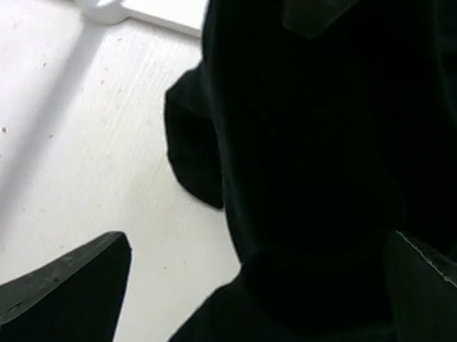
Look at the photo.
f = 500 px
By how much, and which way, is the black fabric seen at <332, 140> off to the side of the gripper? 22 mm to the right
